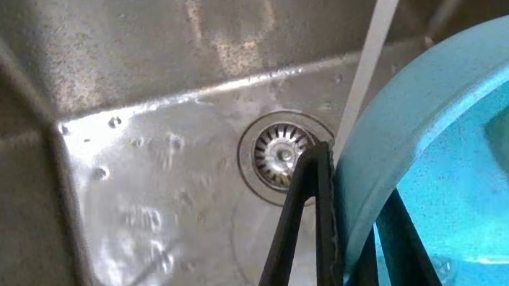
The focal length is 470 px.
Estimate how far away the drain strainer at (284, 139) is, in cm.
54.3
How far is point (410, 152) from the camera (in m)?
0.096
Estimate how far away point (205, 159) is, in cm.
50.7
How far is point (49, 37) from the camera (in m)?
0.397
